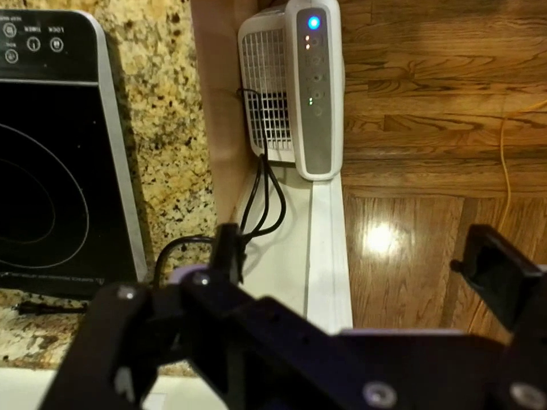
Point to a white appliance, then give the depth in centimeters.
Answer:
(317, 142), 99.7 centimeters

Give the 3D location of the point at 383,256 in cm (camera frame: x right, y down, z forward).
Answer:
(44.9, 21.1, 170.8)

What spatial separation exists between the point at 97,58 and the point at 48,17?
0.059 m

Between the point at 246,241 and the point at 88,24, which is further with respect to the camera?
the point at 246,241

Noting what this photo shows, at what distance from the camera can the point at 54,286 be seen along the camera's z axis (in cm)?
56.7

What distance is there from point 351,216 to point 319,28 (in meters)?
0.890

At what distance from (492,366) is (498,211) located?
1.675m

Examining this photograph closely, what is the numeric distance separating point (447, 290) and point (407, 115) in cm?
79.7

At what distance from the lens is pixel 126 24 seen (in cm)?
45.0

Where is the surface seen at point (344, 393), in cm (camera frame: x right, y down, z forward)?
(1.2, 3.1, 6.9)

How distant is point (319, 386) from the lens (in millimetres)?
71

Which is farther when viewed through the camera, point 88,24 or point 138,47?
point 138,47

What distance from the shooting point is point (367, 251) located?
1.706m

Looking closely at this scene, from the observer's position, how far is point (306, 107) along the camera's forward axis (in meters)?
0.960

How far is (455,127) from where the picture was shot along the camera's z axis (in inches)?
55.79

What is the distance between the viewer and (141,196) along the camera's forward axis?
555 millimetres

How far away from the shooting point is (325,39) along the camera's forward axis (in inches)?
34.73

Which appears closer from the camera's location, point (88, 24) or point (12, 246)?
point (88, 24)
